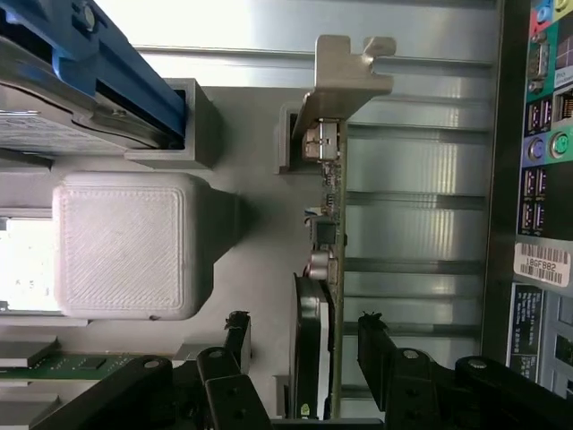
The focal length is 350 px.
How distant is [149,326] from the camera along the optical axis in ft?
0.680

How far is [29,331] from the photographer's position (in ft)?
0.669

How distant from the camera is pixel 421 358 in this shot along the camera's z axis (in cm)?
10.2

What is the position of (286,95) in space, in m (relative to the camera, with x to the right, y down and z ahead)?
(0.001, -0.072, 0.204)

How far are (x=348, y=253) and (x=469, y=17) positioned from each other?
156 mm

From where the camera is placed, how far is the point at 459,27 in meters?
0.205

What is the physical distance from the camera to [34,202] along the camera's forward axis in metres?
0.202

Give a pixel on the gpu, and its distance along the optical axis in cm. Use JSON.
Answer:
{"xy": [324, 235], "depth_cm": 13.5}

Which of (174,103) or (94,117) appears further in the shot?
(174,103)

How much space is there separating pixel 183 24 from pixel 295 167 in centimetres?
10.9

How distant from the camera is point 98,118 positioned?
11.1 centimetres

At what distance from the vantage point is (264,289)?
209 mm

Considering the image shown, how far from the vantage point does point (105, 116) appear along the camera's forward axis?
111mm

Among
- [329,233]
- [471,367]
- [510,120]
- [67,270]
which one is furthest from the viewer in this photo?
[510,120]

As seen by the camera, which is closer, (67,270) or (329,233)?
(67,270)

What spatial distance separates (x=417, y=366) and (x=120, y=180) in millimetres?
89

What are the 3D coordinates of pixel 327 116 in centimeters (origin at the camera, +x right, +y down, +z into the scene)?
(1.4, -3.4, 11.6)
